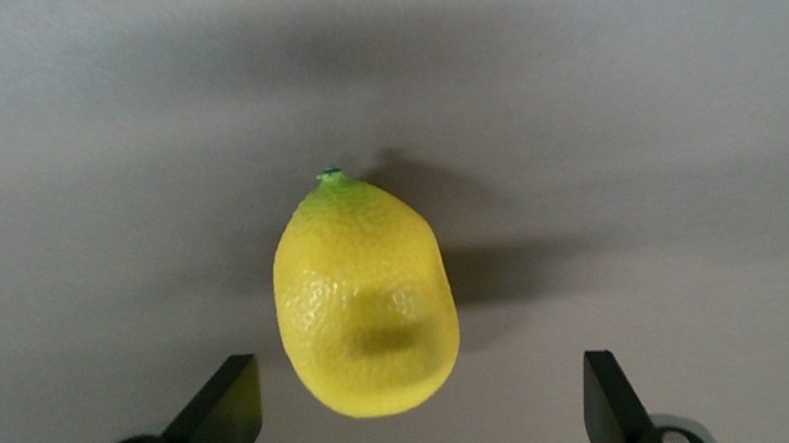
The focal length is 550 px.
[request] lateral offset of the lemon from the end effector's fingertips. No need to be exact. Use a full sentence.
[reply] Seen from the wrist camera, the lemon is offset from the fingertips by 2 cm left.
